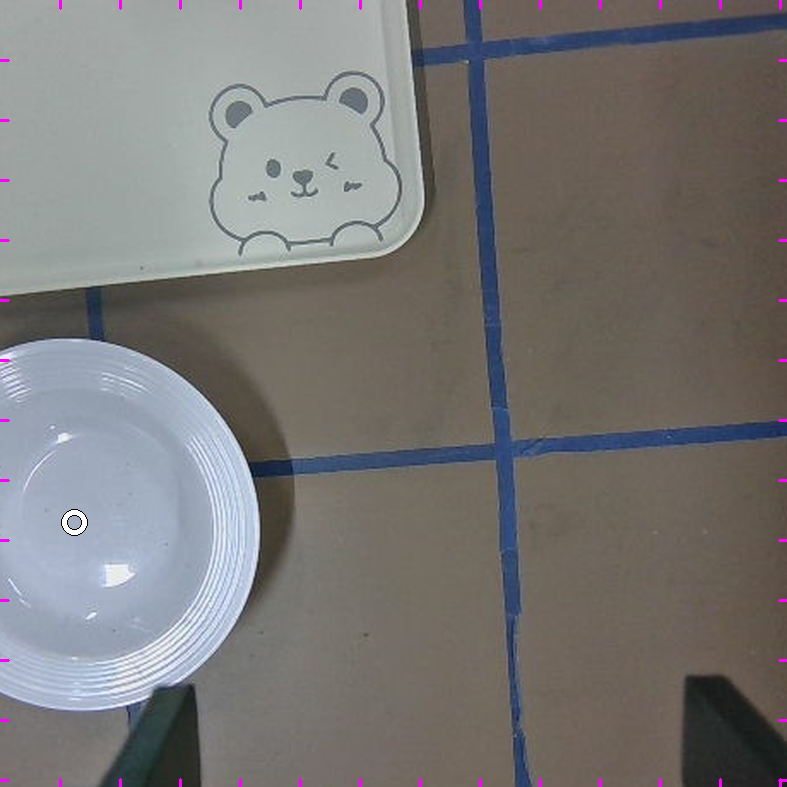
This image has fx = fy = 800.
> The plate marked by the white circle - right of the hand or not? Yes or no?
no
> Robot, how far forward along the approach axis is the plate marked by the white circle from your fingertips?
334 millimetres
